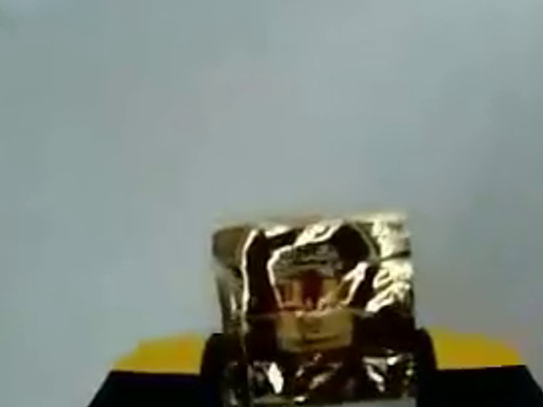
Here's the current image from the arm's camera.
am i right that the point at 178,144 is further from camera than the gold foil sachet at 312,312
yes
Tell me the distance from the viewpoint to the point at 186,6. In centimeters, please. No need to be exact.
17 cm.
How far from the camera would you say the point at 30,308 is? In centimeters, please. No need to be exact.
Maybe 15 cm.
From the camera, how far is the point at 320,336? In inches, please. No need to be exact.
Its depth is about 5 in.
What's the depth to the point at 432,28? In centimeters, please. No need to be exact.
Its depth is about 16 cm.
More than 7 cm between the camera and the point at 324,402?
yes
